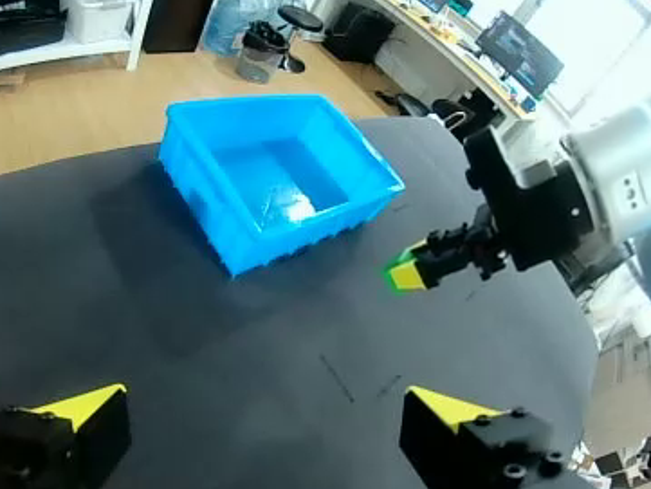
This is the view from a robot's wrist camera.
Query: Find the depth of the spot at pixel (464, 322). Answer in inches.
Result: Roughly 18.5 inches.
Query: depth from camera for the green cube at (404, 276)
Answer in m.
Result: Close to 0.334 metres.
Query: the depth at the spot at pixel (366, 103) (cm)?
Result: Roughly 249.8 centimetres from the viewpoint.
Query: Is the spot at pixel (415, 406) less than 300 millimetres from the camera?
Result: Yep.
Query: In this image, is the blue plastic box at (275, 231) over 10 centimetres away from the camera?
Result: Yep.
